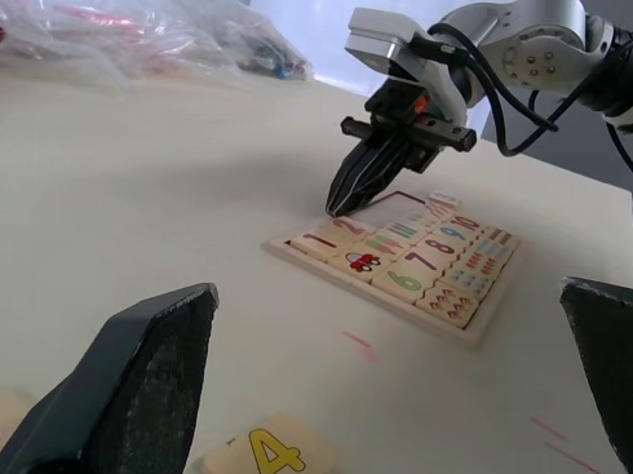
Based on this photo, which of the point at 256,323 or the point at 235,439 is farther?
the point at 256,323

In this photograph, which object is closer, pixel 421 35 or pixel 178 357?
pixel 178 357

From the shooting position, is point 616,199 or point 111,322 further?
point 616,199

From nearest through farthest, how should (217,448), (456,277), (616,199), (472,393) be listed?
1. (217,448)
2. (472,393)
3. (456,277)
4. (616,199)

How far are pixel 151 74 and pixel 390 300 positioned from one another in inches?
19.29

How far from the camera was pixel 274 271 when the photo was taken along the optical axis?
0.27 m

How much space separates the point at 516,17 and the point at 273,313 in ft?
0.88

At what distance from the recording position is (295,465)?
0.15m

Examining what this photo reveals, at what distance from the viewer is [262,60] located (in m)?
0.85

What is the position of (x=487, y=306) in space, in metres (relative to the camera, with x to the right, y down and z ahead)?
(0.097, 0.040, 0.283)

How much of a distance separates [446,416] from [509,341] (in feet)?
0.27

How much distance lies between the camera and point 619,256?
1.431ft

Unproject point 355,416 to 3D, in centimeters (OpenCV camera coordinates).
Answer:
(1.4, 6.4, 18.1)

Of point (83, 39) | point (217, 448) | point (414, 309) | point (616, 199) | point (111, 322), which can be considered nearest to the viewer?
point (111, 322)

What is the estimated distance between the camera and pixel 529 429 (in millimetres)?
195

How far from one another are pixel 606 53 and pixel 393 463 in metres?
0.32

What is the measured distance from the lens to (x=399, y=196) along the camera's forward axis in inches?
17.23

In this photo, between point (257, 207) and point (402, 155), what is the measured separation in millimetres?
106

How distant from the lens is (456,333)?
247 mm

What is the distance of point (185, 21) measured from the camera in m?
0.70

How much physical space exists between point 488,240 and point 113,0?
0.50 meters

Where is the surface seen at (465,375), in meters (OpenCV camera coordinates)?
(0.066, 0.061, 0.219)

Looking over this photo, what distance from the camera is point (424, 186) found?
1.607 feet
